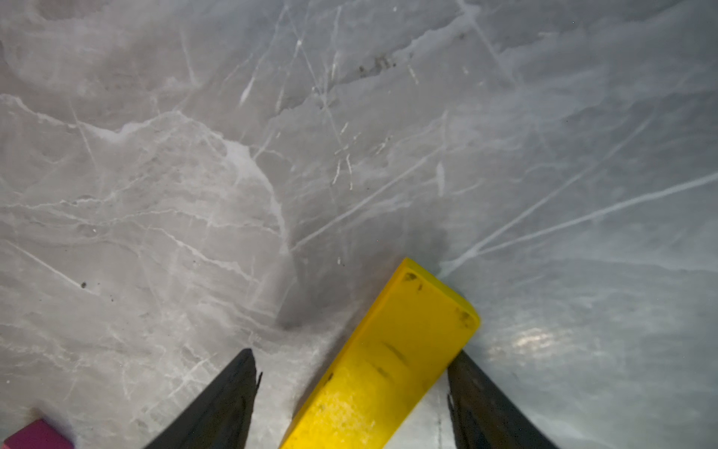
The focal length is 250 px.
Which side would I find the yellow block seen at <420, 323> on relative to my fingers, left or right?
right
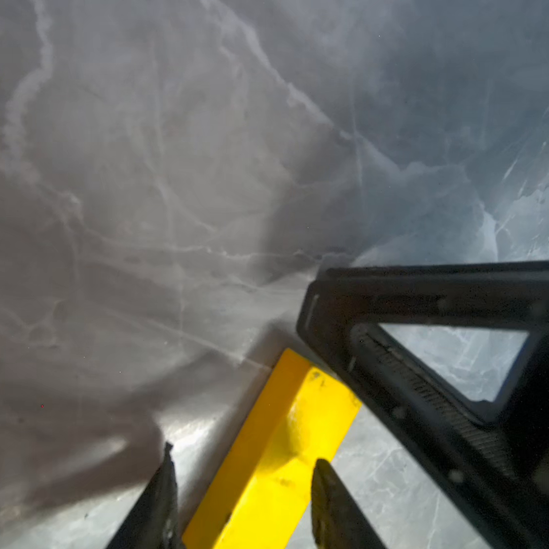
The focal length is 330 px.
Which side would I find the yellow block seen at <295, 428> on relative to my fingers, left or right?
right
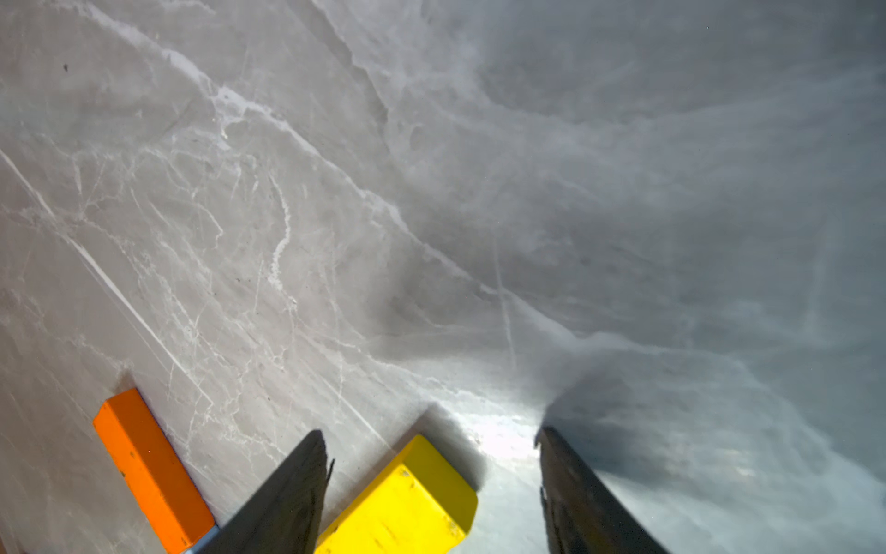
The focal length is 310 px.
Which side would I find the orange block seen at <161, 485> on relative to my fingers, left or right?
left
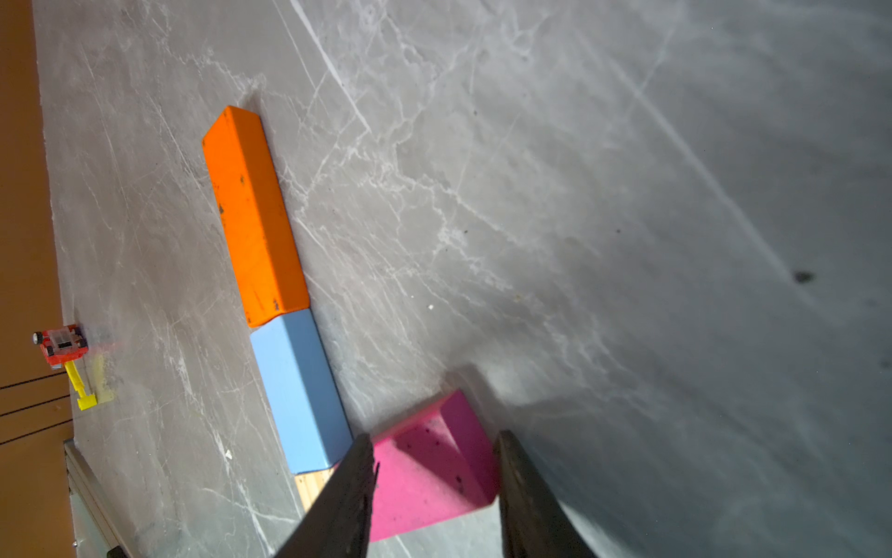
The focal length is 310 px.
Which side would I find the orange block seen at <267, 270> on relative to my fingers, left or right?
left
